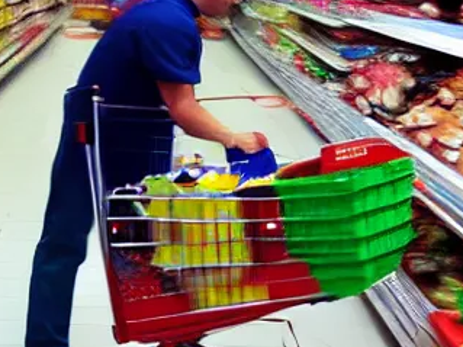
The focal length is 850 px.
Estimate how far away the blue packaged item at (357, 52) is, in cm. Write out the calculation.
Edges: (339, 52), (380, 50)
Real size ≈ 26.1 cm
Size in pixels = sqrt((380 - 339)^2 + (52 - 50)^2) = 41 px
Distance from the camera = focal length * real size / size in pixels = 850 * 26.1 / 41 = 541.1 cm
